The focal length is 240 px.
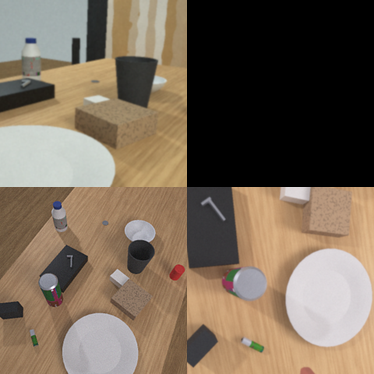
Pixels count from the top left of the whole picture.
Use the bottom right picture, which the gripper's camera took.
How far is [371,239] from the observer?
608 mm

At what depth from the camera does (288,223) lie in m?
0.53

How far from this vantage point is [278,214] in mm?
519

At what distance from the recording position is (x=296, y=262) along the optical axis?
53.7 cm

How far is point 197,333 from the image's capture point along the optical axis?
43.5 centimetres

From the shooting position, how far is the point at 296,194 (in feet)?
1.65

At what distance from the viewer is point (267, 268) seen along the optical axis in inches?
20.21

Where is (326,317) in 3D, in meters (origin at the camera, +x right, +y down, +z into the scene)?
(0.103, 0.083, 0.564)

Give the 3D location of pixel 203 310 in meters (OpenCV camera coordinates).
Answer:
(-0.151, 0.059, 0.467)

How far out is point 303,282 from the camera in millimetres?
537

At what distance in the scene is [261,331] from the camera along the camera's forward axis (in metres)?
0.51
